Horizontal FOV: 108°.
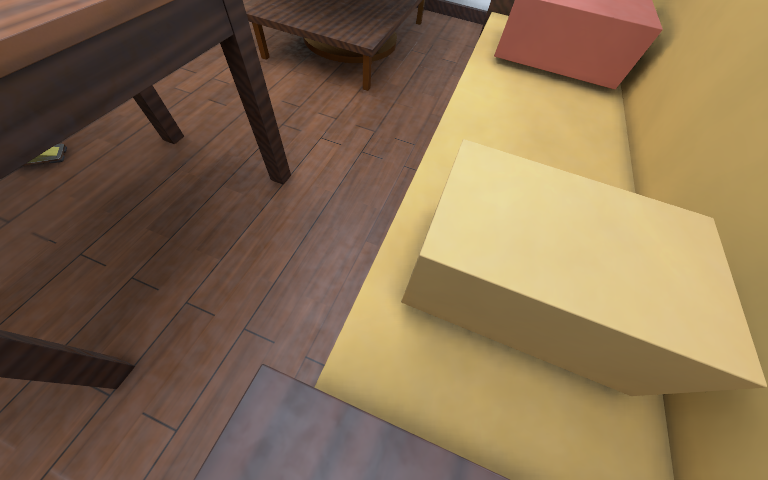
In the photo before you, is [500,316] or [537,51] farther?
[537,51]

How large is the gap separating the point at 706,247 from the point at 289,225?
1189mm

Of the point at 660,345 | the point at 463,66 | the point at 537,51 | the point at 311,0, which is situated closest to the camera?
the point at 660,345

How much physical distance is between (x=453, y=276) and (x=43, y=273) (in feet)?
4.857

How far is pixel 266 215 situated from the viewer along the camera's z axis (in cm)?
122.9

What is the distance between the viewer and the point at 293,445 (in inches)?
9.00

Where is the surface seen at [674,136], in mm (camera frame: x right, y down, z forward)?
(698, -249, 675)

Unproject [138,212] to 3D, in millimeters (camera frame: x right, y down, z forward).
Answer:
(-1036, -116, 1185)

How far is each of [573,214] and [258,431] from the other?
465 millimetres

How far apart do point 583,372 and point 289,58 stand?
227.5 cm

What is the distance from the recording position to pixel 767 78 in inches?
19.91

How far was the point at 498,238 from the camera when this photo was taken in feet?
1.241

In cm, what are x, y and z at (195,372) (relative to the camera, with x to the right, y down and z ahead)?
(-60.0, 42.2, 89.4)

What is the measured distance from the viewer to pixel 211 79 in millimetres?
1719

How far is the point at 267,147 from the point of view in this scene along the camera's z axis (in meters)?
1.149

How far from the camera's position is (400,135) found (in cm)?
158.5

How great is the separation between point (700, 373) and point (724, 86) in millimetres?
643

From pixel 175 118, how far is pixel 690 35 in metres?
2.087

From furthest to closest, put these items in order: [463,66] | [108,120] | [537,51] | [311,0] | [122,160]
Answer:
[463,66] → [311,0] → [108,120] → [122,160] → [537,51]

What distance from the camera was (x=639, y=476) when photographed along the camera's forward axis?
16.42 inches

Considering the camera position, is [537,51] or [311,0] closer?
[537,51]

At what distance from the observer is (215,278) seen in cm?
106.1

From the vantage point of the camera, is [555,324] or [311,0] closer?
[555,324]
